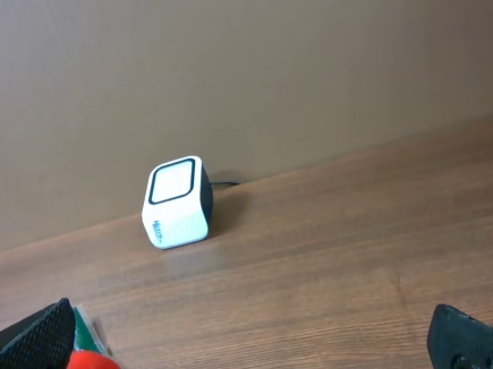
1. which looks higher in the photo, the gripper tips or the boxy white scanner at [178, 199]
the boxy white scanner at [178, 199]
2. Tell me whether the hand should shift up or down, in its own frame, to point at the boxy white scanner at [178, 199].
down
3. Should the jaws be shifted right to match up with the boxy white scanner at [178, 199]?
no
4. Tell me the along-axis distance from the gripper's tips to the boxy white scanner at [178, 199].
~38.3 centimeters
